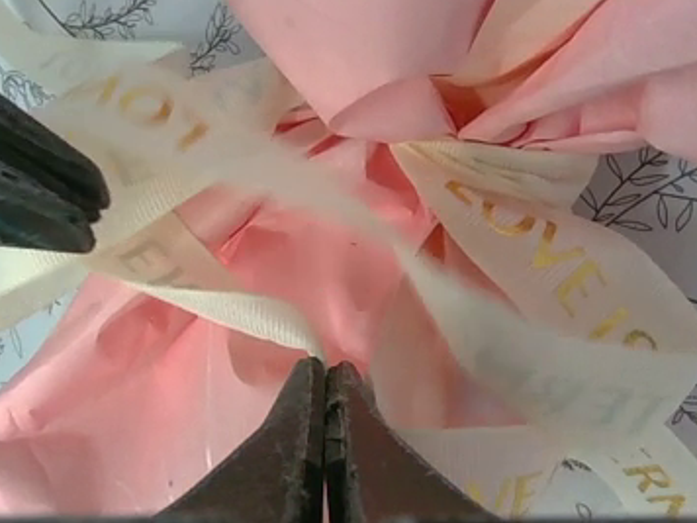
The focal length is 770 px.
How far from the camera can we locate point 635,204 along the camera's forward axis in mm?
175

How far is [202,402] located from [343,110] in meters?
0.07

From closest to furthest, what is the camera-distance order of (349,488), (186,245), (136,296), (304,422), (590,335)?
(349,488) < (304,422) < (590,335) < (186,245) < (136,296)

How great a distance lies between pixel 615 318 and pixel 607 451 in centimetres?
2.4

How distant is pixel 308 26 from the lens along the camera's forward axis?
11.9 cm

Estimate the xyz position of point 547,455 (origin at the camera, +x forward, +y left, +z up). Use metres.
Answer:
(0.137, -0.036, -0.035)

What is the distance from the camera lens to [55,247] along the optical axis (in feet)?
0.39

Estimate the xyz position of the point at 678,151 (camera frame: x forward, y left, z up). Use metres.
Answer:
(0.122, -0.052, 0.017)

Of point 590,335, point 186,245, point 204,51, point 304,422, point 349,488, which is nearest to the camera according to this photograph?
point 349,488

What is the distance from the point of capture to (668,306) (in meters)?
0.14

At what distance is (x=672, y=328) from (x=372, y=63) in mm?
69

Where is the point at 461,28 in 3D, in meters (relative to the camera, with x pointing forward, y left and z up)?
(0.116, -0.017, 0.035)

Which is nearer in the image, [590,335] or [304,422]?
[304,422]

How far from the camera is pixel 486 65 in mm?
126

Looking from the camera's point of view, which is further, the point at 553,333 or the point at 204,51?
the point at 204,51

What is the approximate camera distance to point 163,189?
14.4 cm

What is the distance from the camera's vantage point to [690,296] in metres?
0.17

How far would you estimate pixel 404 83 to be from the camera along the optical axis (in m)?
0.13

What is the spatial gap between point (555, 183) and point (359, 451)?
0.240 feet

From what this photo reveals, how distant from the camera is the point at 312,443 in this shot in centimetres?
10.1

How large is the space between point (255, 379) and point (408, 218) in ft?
0.16

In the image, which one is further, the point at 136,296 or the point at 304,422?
the point at 136,296
